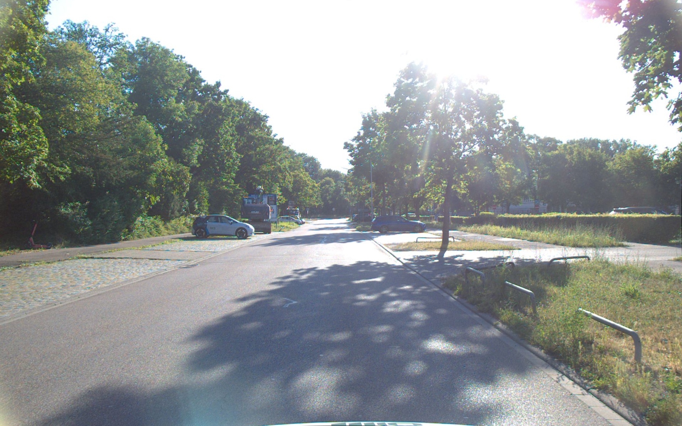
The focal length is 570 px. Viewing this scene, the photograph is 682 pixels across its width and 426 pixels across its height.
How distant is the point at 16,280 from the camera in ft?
47.3

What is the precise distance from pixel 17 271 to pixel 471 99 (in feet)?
58.3

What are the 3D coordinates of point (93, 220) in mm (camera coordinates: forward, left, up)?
(29528, 13000, -537)

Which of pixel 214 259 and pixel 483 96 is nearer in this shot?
pixel 214 259

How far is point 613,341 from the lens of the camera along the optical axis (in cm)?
626

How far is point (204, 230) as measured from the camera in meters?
39.1

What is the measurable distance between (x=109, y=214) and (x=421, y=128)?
56.7 ft

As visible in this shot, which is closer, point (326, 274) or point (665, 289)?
point (665, 289)

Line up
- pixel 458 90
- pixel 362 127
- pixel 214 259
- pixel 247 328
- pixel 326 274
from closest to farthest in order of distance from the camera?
1. pixel 247 328
2. pixel 326 274
3. pixel 214 259
4. pixel 458 90
5. pixel 362 127

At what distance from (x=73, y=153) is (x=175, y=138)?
2591 centimetres

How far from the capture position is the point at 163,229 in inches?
1637

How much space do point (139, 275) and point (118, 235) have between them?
17414 mm

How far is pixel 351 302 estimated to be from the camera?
10120 mm

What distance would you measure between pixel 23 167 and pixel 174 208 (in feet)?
77.0

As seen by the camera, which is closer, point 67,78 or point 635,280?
point 635,280

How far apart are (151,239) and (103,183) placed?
5.48 meters

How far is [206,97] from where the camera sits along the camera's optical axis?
58287 mm

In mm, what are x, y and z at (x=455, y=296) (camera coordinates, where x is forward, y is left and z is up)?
(10956, -2088, -1583)

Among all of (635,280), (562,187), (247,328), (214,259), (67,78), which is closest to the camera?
(247,328)

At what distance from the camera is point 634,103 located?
242 inches

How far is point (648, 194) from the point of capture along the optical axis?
54056 millimetres

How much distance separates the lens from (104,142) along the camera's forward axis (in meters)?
28.7

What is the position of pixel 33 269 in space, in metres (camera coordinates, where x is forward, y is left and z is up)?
(17.41, 9.49, -1.73)
